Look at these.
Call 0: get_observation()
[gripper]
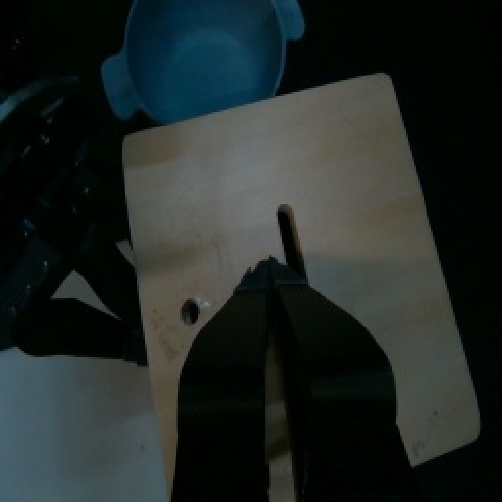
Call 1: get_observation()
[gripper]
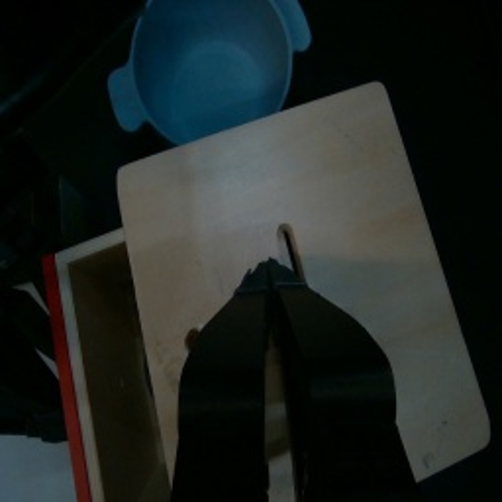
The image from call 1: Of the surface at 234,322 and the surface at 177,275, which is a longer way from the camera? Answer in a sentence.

The farther one is the surface at 177,275.

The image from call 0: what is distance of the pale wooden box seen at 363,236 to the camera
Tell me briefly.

Around 14.4 cm.

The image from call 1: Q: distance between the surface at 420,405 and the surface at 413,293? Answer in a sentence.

The distance is about 3.9 cm.

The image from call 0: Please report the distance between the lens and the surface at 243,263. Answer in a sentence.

It's 13.7 cm away.

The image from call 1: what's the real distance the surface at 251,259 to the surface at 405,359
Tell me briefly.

7.9 cm

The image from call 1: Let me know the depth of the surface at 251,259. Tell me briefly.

Estimated at 14.2 cm.

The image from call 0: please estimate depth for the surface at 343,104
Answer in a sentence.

It's about 15.1 cm away.

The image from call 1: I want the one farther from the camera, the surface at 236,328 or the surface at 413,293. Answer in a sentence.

The farther one is the surface at 413,293.

